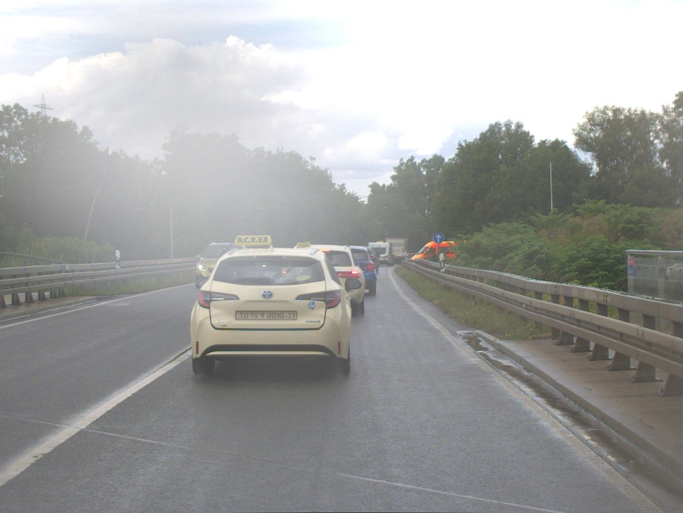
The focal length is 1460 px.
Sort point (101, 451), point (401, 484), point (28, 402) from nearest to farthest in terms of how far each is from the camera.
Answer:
point (401, 484)
point (101, 451)
point (28, 402)

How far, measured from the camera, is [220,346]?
598 inches

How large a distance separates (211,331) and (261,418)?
2995 millimetres

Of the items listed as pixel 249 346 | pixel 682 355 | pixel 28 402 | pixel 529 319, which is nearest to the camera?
pixel 682 355

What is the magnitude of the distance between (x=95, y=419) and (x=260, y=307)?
3.25 meters

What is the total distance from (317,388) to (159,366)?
2821 mm

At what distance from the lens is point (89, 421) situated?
38.9ft

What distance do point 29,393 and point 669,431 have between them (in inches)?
253

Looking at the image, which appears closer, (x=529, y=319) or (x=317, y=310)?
(x=317, y=310)

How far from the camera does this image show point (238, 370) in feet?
51.3

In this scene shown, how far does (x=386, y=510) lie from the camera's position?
8.17m

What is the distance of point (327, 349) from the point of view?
15.2 metres

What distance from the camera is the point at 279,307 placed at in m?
15.2

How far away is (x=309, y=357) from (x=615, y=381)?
10.3 feet

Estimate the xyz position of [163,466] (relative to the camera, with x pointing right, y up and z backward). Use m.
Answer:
(-1.18, -1.38, -9.75)

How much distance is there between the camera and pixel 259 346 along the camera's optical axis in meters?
15.2

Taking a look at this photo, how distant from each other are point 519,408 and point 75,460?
15.4ft

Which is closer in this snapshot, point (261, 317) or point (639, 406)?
point (639, 406)

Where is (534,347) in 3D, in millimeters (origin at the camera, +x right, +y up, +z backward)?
(2600, -1217, -19717)

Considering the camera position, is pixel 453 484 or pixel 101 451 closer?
pixel 453 484

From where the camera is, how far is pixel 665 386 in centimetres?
1407

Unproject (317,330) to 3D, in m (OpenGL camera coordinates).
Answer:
(-0.25, -0.76, -15.19)

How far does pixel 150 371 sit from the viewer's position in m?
17.2
